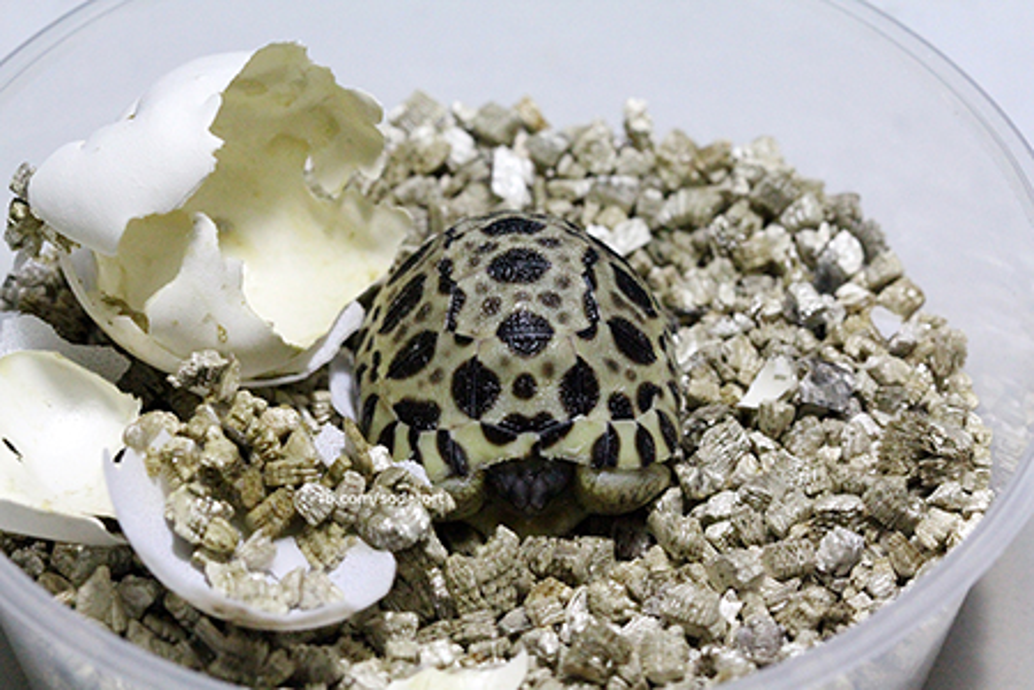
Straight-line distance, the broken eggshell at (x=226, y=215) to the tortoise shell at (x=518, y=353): 0.04 m.
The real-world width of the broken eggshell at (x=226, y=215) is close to 0.04 m.
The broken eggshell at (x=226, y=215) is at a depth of 0.22 m.
